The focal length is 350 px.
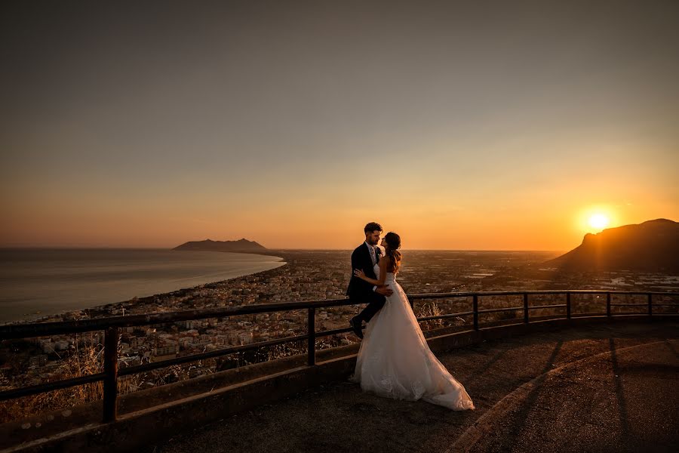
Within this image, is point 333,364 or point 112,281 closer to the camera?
point 333,364

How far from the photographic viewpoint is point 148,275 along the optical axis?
200ft

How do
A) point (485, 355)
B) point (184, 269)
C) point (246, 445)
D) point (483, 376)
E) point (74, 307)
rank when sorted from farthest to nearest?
point (184, 269), point (74, 307), point (485, 355), point (483, 376), point (246, 445)

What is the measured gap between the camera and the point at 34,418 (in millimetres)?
3570

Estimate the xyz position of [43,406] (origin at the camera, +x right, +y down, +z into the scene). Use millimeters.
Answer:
(-4720, 2868, 5656)

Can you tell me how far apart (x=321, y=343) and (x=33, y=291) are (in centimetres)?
4262

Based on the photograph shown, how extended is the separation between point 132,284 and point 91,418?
49120 millimetres

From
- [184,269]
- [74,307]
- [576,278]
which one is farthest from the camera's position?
[184,269]

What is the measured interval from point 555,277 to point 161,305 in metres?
49.8

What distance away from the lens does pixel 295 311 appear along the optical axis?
80.6ft

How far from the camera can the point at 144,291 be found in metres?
37.8

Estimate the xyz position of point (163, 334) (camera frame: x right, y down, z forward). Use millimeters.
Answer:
(-8183, 4994, 16484)

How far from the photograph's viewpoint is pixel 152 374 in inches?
375

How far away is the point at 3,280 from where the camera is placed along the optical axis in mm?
52469

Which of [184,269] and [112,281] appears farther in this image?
[184,269]

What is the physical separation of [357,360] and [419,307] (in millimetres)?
15902

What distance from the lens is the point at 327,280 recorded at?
151 ft

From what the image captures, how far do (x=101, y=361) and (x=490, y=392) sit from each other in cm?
1021

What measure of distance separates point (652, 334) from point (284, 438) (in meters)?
12.6

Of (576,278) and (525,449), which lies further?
(576,278)

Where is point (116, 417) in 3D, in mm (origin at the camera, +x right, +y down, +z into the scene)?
(-2094, 1790, 3334)

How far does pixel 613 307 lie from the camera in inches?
1038

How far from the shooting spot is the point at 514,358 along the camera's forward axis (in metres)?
7.33
